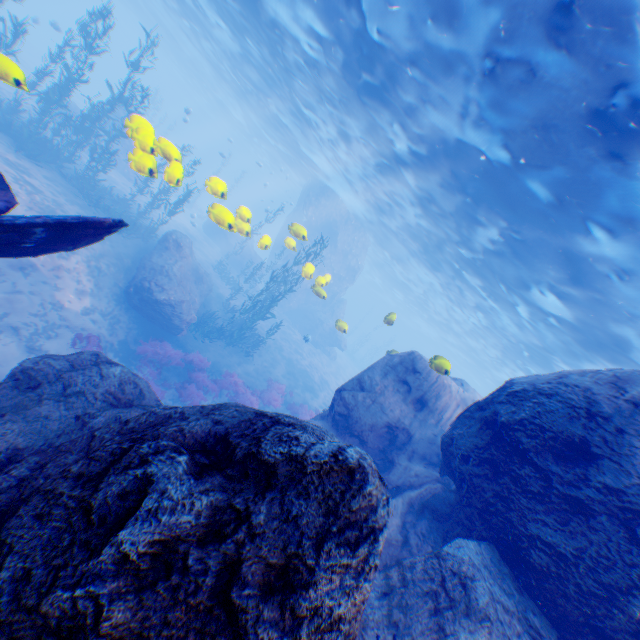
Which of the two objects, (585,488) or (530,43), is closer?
(585,488)

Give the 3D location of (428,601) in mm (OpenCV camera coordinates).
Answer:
(1417, 3677, 4180)

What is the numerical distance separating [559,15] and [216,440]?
9607 mm

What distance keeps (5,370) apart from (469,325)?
1271 inches

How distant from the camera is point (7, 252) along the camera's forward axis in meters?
4.73

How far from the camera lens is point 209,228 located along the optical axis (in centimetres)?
3416

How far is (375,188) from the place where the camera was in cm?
2212

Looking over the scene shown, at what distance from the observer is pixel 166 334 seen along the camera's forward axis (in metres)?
15.8

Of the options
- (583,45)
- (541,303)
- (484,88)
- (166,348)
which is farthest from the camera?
(541,303)

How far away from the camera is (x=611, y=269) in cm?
1041

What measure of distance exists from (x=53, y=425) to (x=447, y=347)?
58.1 meters

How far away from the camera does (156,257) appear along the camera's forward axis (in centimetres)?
1672

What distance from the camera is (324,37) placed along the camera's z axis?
13.0m

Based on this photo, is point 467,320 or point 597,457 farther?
point 467,320

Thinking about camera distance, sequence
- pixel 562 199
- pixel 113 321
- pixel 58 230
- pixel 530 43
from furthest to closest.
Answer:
1. pixel 113 321
2. pixel 562 199
3. pixel 530 43
4. pixel 58 230

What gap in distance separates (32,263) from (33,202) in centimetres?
286

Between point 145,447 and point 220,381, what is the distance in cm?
1394

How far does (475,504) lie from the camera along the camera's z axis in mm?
5703

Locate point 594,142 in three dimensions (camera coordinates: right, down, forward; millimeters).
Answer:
(6551, -4236, 7637)

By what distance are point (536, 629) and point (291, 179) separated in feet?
168

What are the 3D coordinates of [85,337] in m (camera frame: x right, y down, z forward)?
(-8.65, 0.65, 11.80)

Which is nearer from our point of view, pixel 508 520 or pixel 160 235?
pixel 508 520

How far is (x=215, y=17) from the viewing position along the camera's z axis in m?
21.0
